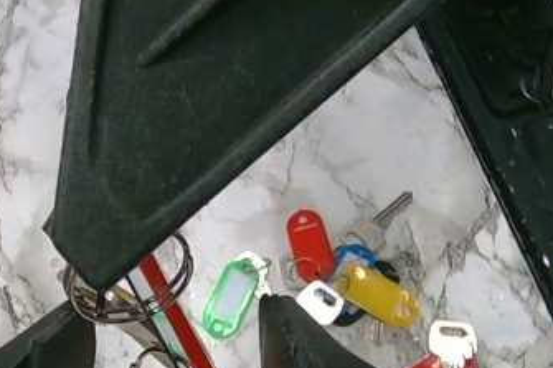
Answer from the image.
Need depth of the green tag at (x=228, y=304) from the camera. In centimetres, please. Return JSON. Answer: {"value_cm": 38.1}
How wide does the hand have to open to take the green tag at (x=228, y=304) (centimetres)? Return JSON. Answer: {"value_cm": 2.4}
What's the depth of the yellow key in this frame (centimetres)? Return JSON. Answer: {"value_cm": 36.0}
